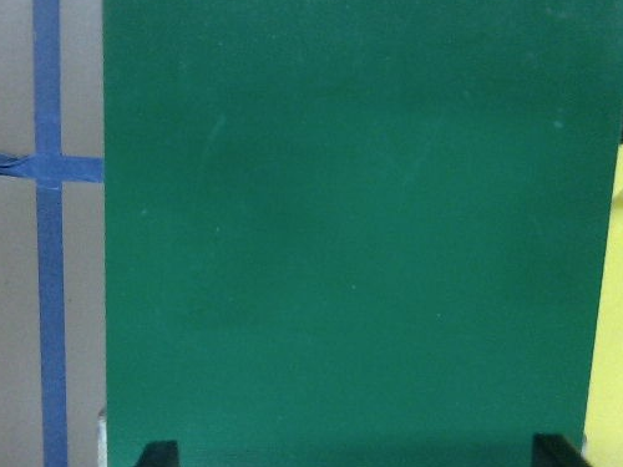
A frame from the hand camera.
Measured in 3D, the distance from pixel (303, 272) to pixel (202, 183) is 1.5 inches.
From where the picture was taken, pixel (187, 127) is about 6.4 inches away.
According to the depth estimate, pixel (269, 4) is 6.3 inches from the camera.
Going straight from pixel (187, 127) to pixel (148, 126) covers 0.4 inches.
